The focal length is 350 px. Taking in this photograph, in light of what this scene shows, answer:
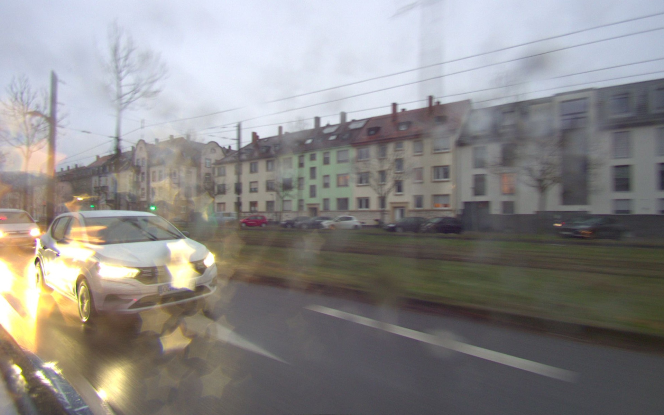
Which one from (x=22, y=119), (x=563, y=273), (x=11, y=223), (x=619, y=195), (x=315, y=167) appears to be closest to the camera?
(x=563, y=273)

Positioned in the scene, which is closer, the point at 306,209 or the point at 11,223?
the point at 11,223

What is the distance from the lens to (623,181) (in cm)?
2922

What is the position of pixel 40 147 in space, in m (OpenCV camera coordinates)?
(-18.84, -3.76, 22.74)

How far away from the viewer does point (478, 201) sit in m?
35.9

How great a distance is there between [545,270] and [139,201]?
3305 inches

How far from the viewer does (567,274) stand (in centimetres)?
688

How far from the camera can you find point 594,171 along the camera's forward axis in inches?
1191

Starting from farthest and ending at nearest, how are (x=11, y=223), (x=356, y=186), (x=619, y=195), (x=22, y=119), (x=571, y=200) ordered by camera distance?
(x=356, y=186) → (x=571, y=200) → (x=619, y=195) → (x=22, y=119) → (x=11, y=223)

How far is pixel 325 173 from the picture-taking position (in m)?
47.4

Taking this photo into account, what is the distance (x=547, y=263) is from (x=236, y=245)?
10.3 m

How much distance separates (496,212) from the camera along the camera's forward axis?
114ft

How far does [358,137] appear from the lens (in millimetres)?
45563

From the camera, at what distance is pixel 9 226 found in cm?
1362

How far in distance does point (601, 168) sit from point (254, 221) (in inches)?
1365

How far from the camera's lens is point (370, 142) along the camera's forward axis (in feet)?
141

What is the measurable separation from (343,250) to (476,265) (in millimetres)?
4708

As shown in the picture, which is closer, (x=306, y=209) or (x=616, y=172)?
(x=616, y=172)

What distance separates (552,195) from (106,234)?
3564 cm

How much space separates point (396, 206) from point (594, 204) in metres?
18.7

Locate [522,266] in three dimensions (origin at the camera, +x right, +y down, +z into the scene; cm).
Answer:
(448, 134, 792)

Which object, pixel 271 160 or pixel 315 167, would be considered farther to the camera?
pixel 271 160

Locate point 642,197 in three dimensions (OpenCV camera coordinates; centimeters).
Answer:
(2591, -73, 2836)
